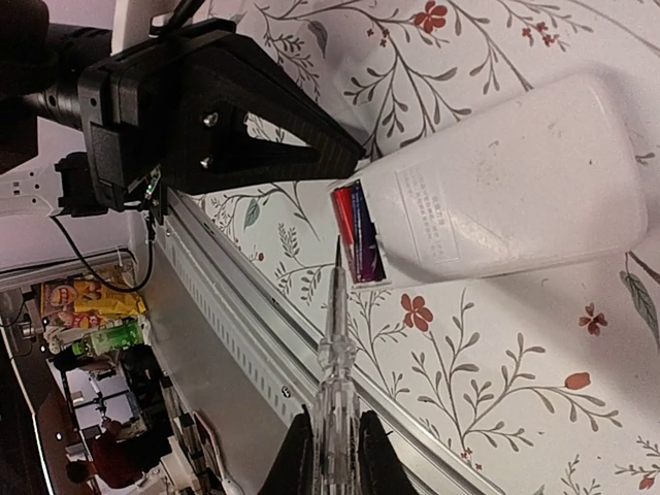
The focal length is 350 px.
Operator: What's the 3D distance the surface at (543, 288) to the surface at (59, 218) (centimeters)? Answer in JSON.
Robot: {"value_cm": 79.7}
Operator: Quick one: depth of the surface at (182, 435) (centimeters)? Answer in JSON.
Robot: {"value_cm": 69.0}
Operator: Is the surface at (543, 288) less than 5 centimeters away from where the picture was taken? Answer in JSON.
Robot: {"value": false}
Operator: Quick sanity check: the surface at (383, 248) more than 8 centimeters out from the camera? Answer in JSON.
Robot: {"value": true}
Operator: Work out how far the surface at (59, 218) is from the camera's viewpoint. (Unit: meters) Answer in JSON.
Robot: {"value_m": 0.578}
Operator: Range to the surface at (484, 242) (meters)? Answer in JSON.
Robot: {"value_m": 0.110}
